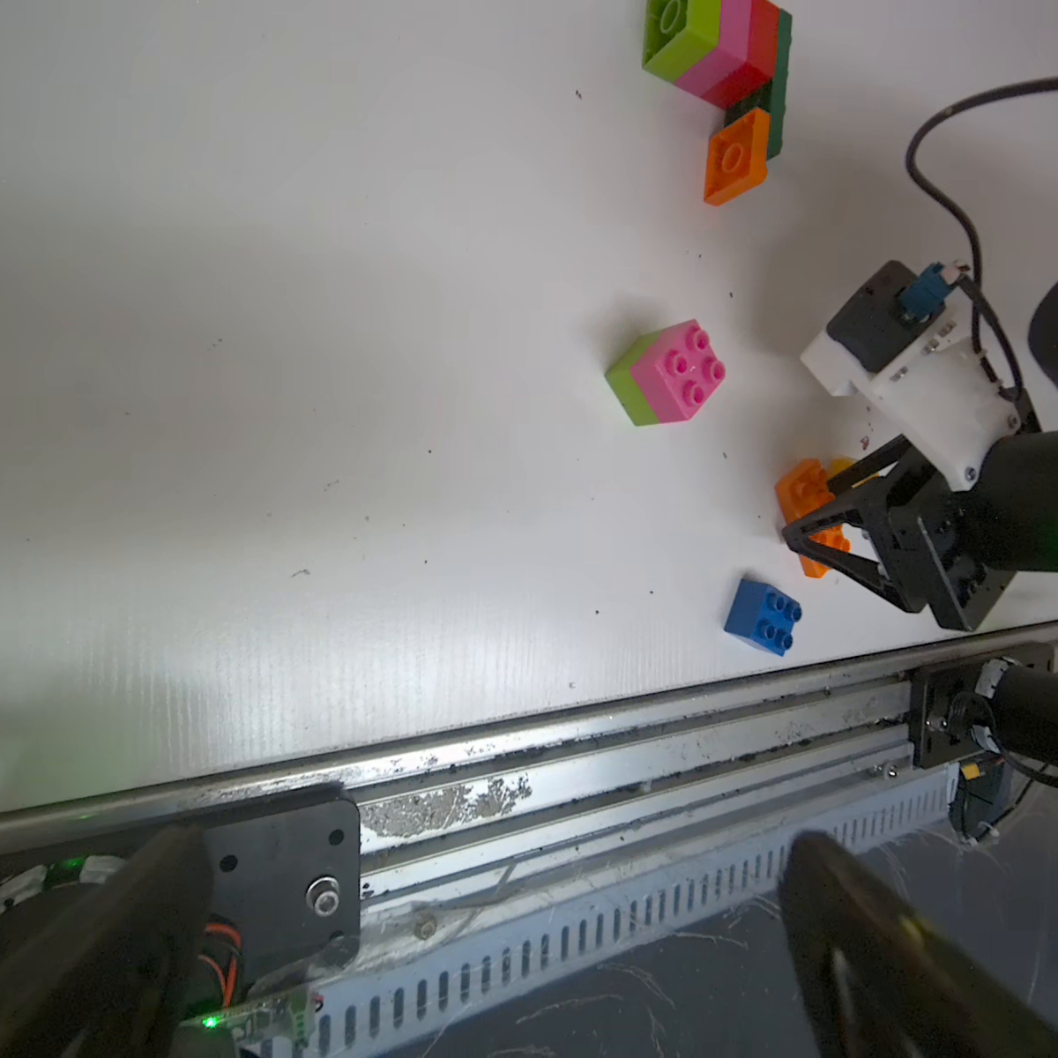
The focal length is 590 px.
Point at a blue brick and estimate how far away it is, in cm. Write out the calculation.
Pixel: (765, 611)
Edges: (732, 602), (792, 628)
Size in the image = √((792 - 732)² + (628 - 602)²) = 65 px
Actual size ≈ 3.6 cm
Distance = focal length · actual size / size in the image = 590 · 3.6 / 65 = 32.7 cm
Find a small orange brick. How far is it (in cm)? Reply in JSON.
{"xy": [736, 170], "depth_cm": 29.8}
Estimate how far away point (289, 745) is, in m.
0.24
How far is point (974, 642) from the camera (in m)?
0.46
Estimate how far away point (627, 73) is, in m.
0.29
